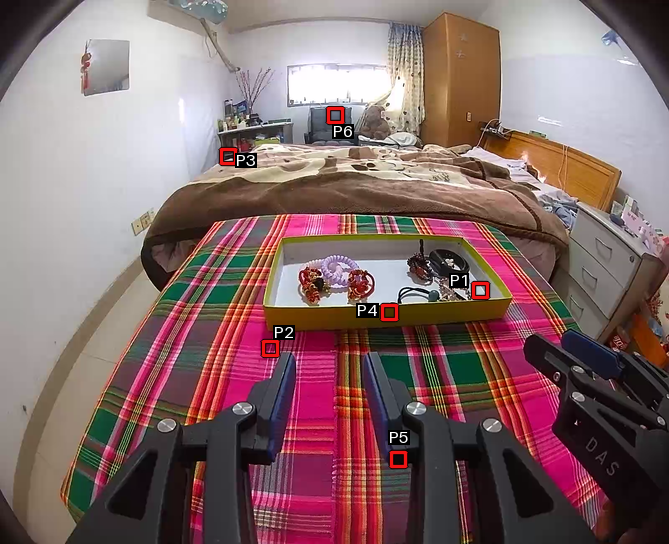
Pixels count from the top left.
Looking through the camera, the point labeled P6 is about 2323 mm away.
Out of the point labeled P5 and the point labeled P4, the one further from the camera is the point labeled P4.
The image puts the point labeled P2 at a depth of 241 mm.
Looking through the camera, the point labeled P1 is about 307 mm away.
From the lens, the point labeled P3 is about 2304 mm away.
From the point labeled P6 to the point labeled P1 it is 2795 mm.
